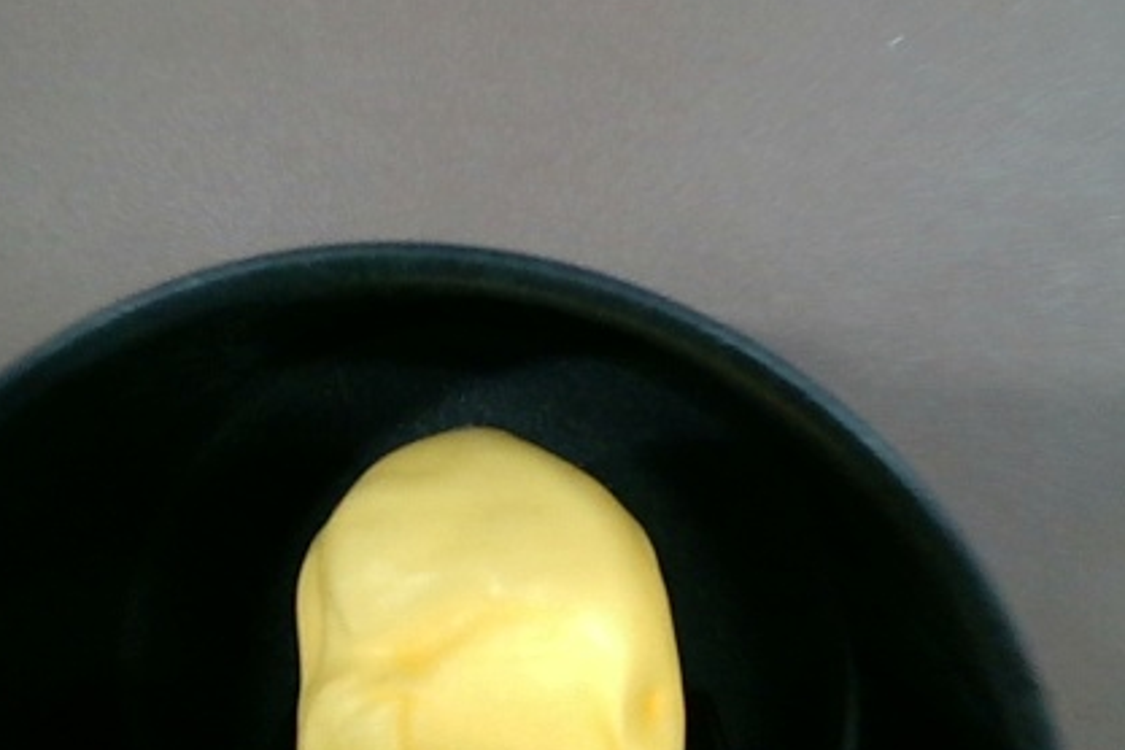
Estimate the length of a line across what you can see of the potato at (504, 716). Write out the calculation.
True size ≈ 4.6 cm
Edges: (298, 716), (683, 716)
Size in the image = 683 - 298 = 385 px
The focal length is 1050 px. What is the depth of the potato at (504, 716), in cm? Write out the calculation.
Distance = focal length · true size / size in the image = 1050 · 4.6 / 385 = 12.5 cm
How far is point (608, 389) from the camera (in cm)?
20.9
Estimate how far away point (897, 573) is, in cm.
15.2
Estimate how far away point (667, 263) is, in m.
0.21
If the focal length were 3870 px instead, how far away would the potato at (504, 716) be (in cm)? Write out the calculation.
Distance = focal length · true size / size in the image = 3870 · 4.6 / 385 = 46.2 cm
